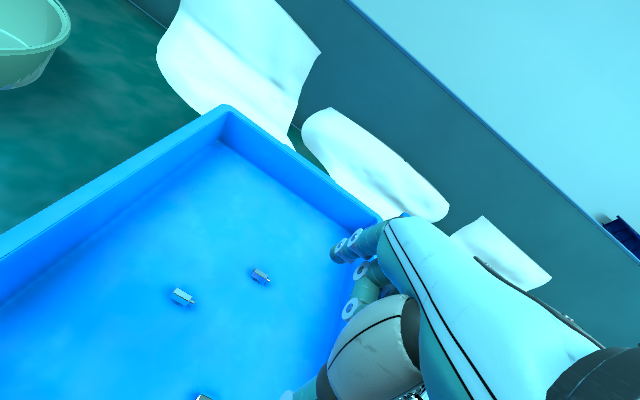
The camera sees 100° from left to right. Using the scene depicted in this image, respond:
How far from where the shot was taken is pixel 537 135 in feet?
3.480

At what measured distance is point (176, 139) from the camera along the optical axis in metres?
0.286

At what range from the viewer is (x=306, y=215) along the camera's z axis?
41.2cm

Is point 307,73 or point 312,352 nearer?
point 312,352

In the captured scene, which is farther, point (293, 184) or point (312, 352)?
point (293, 184)

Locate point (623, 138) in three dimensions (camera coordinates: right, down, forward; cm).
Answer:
(111.4, -22.6, 99.5)

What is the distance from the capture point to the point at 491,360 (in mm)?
62

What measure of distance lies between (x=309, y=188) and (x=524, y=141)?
1.096m

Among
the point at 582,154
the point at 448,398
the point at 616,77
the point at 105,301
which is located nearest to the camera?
the point at 448,398

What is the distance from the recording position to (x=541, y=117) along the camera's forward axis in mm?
1021

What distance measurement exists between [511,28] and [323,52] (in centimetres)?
82.8

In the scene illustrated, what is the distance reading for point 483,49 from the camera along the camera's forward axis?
3.098ft

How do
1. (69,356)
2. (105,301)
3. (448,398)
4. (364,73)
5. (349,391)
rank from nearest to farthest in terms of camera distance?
(448,398)
(349,391)
(69,356)
(105,301)
(364,73)

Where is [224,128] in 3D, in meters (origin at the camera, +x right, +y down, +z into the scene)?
(-0.135, -0.101, 0.383)

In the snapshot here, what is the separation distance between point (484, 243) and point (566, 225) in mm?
144

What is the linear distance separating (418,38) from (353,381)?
3.743 feet

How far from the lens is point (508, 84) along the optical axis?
3.236 feet

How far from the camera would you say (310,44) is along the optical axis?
44.7 centimetres

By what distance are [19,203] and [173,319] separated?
0.533ft

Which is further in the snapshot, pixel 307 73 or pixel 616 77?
pixel 616 77

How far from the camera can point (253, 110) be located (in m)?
0.443

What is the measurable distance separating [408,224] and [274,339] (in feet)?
0.721

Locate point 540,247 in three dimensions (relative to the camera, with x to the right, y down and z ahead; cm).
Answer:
(46.4, 10.0, 57.0)
